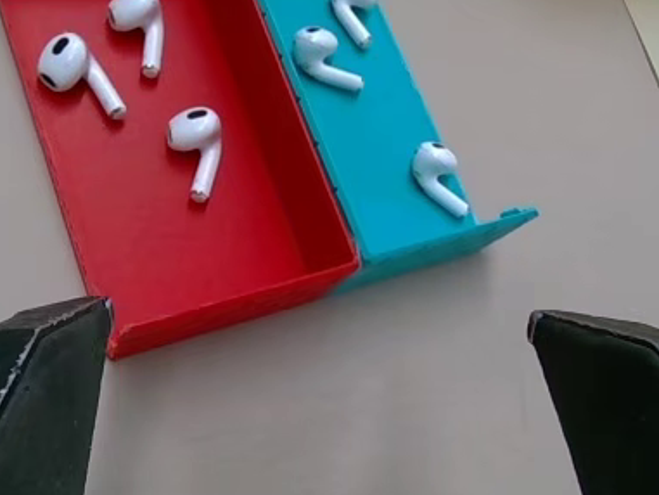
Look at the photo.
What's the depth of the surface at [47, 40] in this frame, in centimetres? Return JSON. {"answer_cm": 21.6}
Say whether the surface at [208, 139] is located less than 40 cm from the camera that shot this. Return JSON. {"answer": true}
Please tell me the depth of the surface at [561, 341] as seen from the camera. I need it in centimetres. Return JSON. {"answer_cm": 9.6}
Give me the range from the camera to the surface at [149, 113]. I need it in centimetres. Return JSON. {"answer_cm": 22.0}
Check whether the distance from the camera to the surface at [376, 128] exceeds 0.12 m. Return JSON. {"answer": true}
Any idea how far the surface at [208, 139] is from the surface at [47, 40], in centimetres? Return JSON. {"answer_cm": 6.1}
